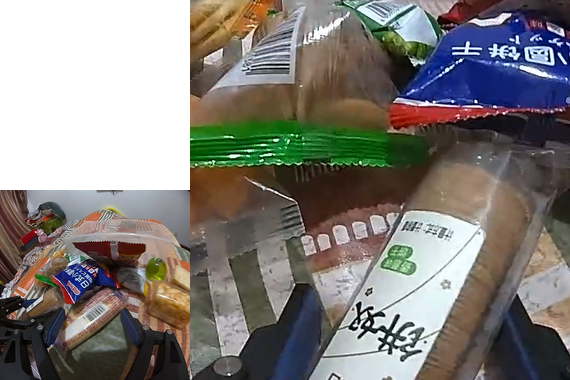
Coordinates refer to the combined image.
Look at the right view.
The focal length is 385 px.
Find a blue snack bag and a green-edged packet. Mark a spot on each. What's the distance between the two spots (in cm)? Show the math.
Blue snack bag: at (531, 72), depth ≈ 11.6 cm
Green-edged packet: at (281, 151), depth ≈ 10.9 cm
Difference across the image ≈ 8.2 cm
Depth difference = 11.6 - 10.9 = 0.7 cm
Straight-line distance = √(difference across the image² + depth difference²) = √(8.2² + 0.7²) = 8.2 cm
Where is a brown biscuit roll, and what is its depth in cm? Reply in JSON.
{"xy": [406, 341], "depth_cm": 8.4}
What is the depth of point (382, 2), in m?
0.156
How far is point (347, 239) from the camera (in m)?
0.130
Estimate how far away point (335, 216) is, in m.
0.134
